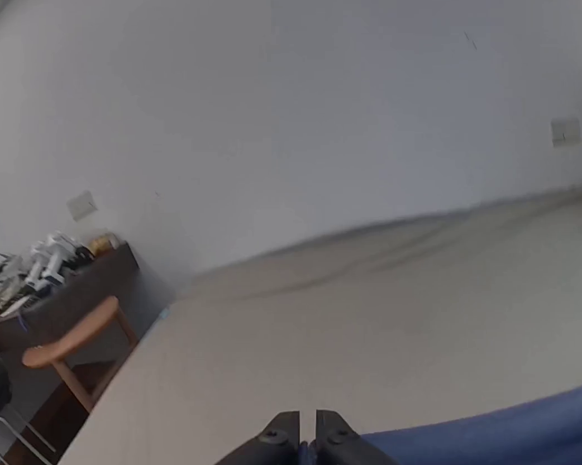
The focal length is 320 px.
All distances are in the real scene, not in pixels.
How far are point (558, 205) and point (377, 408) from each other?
1081 mm

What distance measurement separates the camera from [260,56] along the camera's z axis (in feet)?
3.52

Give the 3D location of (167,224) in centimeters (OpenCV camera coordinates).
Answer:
(-53.7, -4.7, 132.7)

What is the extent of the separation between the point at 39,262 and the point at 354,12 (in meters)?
1.63

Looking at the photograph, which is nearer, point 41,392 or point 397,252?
point 397,252

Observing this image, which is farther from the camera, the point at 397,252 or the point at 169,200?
the point at 169,200

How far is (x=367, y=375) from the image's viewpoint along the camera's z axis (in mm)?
533

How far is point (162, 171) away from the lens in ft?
4.11

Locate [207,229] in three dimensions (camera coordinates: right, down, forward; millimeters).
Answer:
(-352, -17, 1312)

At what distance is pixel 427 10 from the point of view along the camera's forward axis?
938 millimetres

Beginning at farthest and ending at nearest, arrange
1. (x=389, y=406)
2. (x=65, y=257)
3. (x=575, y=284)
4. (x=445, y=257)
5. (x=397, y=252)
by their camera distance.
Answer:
(x=65, y=257)
(x=397, y=252)
(x=445, y=257)
(x=575, y=284)
(x=389, y=406)

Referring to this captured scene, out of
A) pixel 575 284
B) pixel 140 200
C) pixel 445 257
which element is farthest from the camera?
pixel 140 200

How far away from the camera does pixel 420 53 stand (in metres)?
1.00

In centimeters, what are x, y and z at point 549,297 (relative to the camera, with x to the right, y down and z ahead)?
(57.0, 12.4, 53.3)

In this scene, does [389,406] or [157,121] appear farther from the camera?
[157,121]

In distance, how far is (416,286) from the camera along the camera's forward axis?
2.505 feet

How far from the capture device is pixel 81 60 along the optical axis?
111.3 cm

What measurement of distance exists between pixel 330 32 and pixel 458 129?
0.59 m

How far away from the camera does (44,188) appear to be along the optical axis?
1.34 m

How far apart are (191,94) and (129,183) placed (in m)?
0.47

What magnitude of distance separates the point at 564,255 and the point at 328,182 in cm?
84.6

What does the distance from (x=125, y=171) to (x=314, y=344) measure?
3.652ft

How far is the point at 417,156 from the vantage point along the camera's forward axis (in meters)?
1.12
